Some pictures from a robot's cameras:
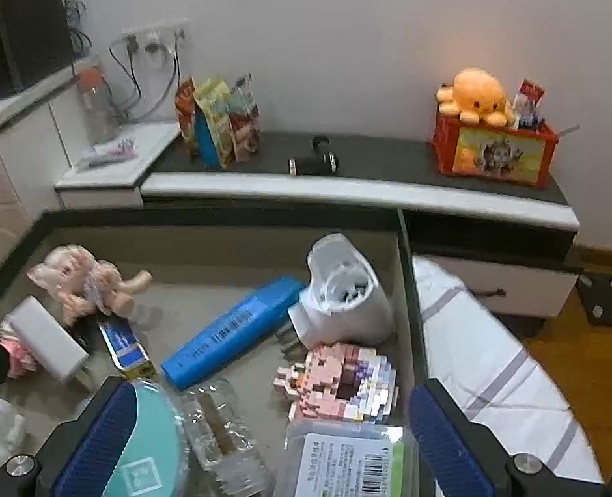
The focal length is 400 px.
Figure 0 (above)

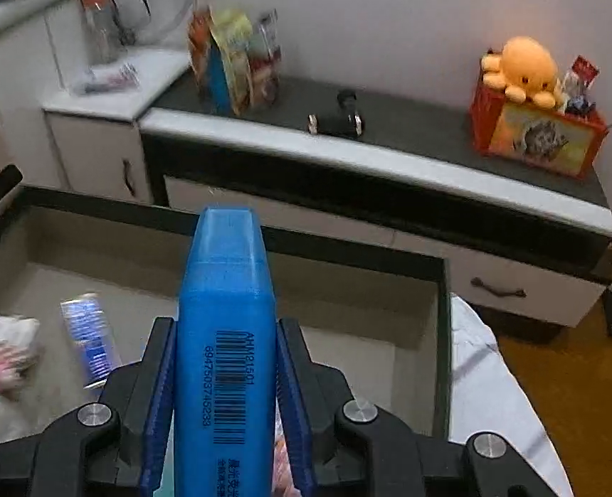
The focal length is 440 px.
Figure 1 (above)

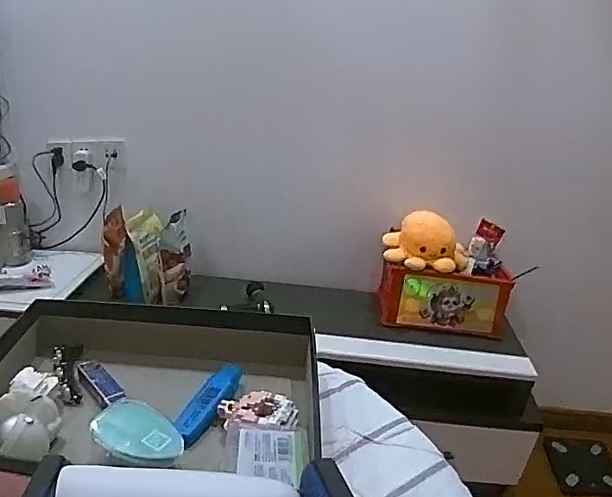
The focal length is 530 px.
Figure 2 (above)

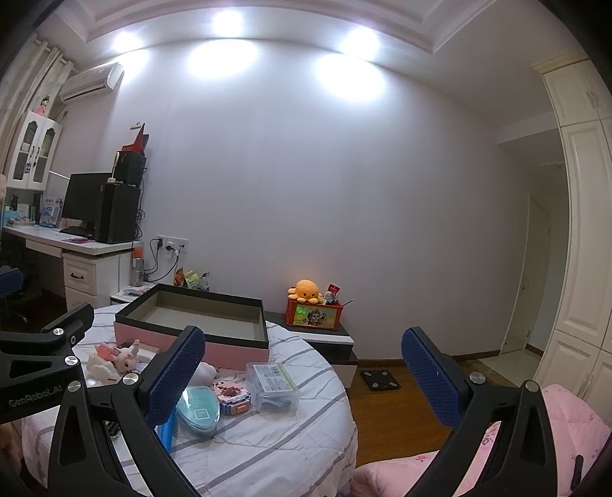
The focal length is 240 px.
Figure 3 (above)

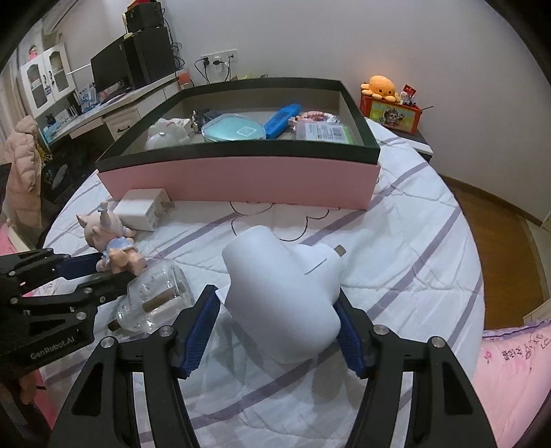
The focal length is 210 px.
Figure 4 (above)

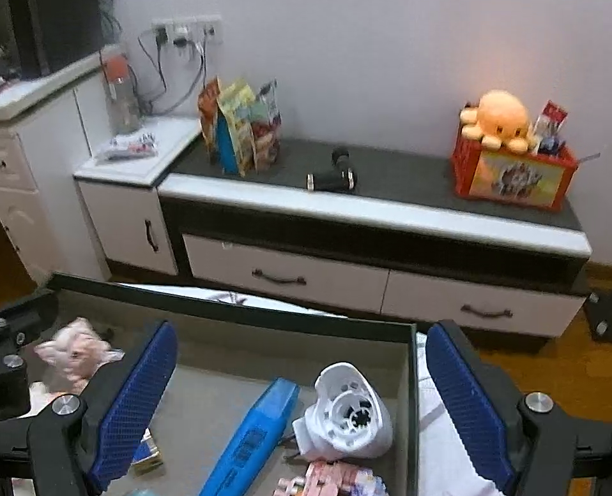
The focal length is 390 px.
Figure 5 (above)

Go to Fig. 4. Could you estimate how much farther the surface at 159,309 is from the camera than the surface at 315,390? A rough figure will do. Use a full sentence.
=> The extra depth of the surface at 159,309 over the surface at 315,390 is 1 inch.
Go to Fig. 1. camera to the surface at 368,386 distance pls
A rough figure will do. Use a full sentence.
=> The z-distance from the camera to the surface at 368,386 is 9 inches.
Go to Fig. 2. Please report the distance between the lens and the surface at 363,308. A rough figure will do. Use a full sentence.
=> Seen from the camera, the surface at 363,308 lies at a depth of 55 inches.
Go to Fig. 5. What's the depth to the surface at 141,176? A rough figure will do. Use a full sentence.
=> The surface at 141,176 is at a depth of 39 inches.
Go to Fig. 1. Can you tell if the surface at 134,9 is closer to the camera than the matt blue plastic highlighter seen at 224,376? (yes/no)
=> no
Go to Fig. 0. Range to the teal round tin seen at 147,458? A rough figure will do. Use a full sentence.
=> Looking through the camera, the teal round tin seen at 147,458 is about 6 inches away.
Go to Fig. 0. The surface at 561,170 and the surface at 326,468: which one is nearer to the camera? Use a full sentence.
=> Of the surface at 561,170 and the surface at 326,468, the shallower in depth is the surface at 326,468.
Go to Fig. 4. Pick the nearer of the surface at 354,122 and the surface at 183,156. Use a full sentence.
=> Out of the surface at 354,122 and the surface at 183,156, closest to the camera is the surface at 183,156.
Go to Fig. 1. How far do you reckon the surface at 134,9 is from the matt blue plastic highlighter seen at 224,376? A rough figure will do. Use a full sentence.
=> The estimated distance from the matt blue plastic highlighter seen at 224,376 to the surface at 134,9 is 52 inches.
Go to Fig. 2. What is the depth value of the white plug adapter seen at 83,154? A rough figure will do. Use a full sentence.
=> The depth at the white plug adapter seen at 83,154 is 56 inches.
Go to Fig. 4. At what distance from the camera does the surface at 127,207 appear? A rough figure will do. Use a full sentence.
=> The range from the camera to the surface at 127,207 is 7 inches.
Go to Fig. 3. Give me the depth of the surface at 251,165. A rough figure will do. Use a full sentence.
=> The surface at 251,165 lies at roughly 57 inches from the camera.
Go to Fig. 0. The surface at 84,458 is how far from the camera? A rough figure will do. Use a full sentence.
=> The surface at 84,458 is at a depth of 3 inches.
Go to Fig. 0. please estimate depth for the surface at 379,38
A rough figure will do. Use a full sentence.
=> The distance from the camera to the surface at 379,38 is 40 inches.
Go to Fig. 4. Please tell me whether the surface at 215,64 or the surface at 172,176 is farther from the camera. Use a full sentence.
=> Of the surface at 215,64 and the surface at 172,176, the more distant from the viewpoint is the surface at 215,64.
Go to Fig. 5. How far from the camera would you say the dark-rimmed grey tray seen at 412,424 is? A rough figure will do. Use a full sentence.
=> The distance between the camera and the dark-rimmed grey tray seen at 412,424 comes out to 8 inches.
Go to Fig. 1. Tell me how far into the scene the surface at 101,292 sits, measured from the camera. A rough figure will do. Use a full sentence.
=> The camera is separated from the surface at 101,292 by 10 inches.
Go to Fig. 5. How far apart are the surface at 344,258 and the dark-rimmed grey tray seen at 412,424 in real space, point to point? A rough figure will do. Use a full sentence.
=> A straight line from the surface at 344,258 to the dark-rimmed grey tray seen at 412,424 would be 32 inches long.
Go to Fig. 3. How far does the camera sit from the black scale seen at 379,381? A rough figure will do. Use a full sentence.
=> The range from the camera to the black scale seen at 379,381 is 59 inches.
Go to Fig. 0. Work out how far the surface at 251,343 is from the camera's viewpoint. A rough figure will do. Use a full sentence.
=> Seen from the camera, the surface at 251,343 lies at a depth of 9 inches.
